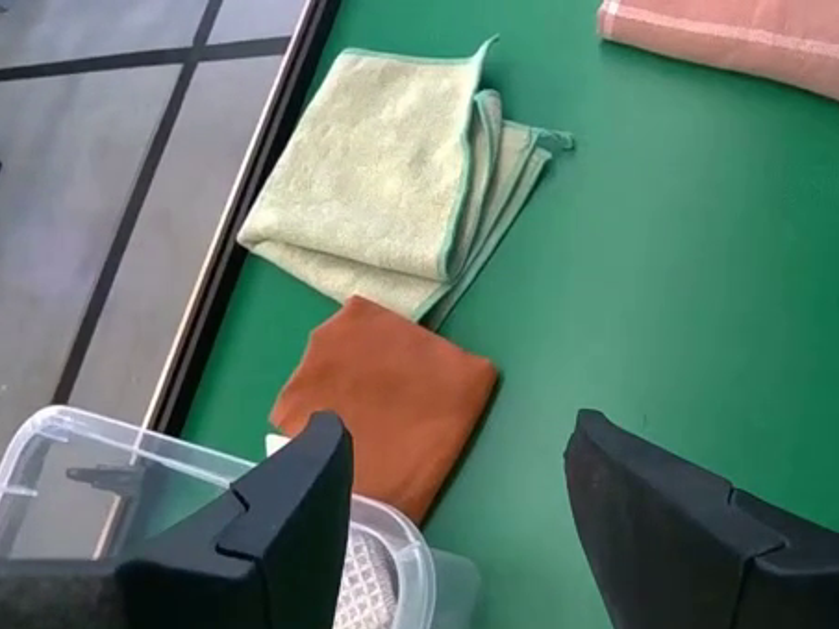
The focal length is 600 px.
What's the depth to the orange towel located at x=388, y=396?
Approximately 38.5cm.
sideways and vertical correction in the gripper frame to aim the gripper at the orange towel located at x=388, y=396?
2.0cm to the left / 11.1cm down.
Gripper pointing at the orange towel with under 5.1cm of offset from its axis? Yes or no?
no
